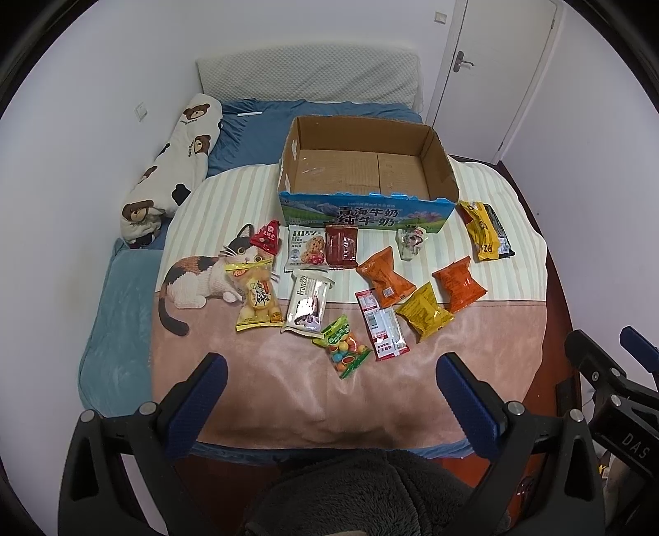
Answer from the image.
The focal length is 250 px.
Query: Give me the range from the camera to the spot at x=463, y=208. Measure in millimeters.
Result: That's 517 millimeters.
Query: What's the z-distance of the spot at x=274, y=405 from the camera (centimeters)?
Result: 40.4 centimeters from the camera.
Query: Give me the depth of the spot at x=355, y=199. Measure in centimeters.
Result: It's roughly 42.9 centimeters from the lens.
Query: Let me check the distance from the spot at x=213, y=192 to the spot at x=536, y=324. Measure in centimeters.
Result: Estimated: 85.0 centimeters.
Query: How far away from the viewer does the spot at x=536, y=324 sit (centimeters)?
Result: I'd estimate 44.5 centimeters.
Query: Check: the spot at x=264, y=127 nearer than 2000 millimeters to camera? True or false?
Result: True.
